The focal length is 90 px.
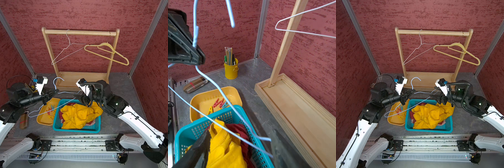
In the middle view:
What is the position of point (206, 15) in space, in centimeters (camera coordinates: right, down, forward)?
(-25.9, -36.3, 49.8)

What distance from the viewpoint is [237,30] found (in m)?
0.668

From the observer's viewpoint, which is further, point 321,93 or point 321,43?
point 321,93

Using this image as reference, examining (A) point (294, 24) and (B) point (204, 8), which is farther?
(B) point (204, 8)

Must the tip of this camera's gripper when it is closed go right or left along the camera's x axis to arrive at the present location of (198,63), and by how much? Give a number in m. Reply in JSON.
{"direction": "left", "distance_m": 0.066}

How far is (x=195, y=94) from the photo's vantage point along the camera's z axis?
1.755 feet

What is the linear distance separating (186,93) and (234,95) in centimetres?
29.2

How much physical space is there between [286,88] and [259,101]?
216 mm

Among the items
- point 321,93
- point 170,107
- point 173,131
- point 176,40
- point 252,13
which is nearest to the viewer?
point 176,40

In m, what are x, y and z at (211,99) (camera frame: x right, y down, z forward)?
(-0.238, 0.081, 0.518)

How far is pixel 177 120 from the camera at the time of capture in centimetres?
42.6

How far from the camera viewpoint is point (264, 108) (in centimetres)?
54.6

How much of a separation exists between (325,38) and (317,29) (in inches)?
2.13

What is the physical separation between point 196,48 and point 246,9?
0.644 m

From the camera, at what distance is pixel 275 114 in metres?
0.502

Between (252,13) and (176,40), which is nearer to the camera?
(176,40)

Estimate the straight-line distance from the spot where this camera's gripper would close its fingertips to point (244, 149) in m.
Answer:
0.251

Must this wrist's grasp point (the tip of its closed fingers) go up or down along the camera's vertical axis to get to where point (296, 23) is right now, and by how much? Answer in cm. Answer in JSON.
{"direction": "up", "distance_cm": 27.8}

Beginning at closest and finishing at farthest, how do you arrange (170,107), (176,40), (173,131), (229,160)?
(176,40), (229,160), (173,131), (170,107)

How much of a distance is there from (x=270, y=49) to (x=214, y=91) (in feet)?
1.766

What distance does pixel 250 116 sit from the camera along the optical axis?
50.3 cm

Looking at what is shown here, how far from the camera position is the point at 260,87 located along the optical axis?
22.60 inches

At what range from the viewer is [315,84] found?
1.944 ft

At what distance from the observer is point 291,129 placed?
43.9cm

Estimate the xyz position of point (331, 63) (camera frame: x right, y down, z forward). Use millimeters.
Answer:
(368, -91, 498)

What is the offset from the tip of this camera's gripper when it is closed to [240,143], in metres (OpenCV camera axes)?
(-0.025, 0.130, 0.209)

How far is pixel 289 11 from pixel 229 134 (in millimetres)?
663
